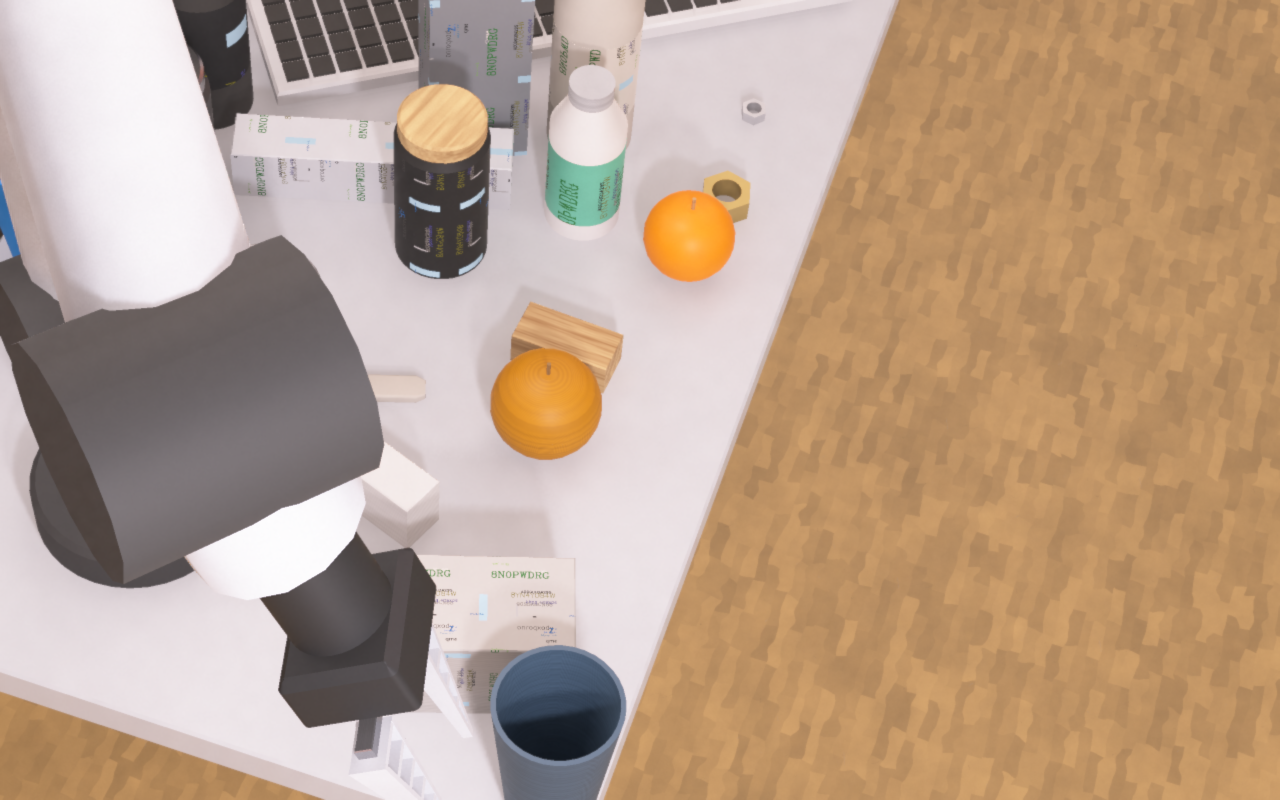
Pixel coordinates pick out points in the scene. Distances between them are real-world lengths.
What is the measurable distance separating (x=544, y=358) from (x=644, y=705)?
0.879m

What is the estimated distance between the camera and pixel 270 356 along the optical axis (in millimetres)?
867

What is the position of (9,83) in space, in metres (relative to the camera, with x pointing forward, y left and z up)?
(0.909, 0.234, 0.117)

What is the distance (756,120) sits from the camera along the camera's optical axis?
1741 millimetres

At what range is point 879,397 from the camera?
8.470 feet

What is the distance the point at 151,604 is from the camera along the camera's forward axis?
1.481m

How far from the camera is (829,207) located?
2730 millimetres

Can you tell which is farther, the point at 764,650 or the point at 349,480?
the point at 764,650

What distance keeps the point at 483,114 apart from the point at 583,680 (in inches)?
15.38

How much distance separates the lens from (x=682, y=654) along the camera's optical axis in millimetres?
2383

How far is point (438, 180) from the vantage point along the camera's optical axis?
155.3 cm

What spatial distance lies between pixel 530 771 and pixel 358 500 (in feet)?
1.386

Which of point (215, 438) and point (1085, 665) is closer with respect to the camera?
point (215, 438)

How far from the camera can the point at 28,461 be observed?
1.535 meters

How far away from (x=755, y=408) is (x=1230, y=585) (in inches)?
20.30

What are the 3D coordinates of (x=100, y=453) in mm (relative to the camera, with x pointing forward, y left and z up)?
(842, 185, -18)

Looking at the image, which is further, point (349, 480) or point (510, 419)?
point (510, 419)
